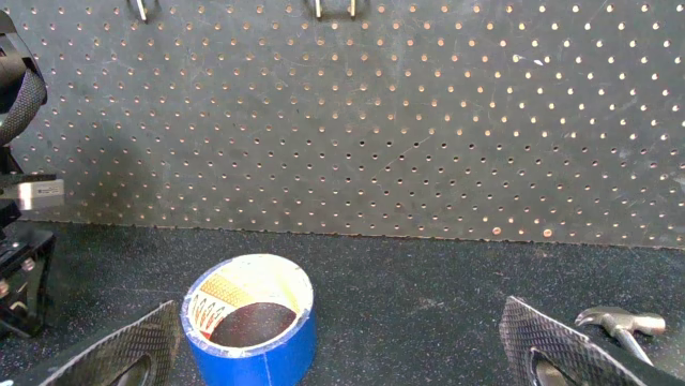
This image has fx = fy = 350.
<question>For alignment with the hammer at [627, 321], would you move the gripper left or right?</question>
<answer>right</answer>
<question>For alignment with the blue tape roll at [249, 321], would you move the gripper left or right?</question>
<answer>left</answer>
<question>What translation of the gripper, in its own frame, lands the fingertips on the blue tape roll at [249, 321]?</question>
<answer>left by 7.7 centimetres, down by 15.1 centimetres and forward by 12.9 centimetres</answer>
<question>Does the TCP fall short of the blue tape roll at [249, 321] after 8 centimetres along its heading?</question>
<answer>yes</answer>
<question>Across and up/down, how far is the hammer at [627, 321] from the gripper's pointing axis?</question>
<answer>right by 21.5 centimetres and down by 13.4 centimetres</answer>
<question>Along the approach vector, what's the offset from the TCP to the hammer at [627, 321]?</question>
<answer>11.8 centimetres</answer>
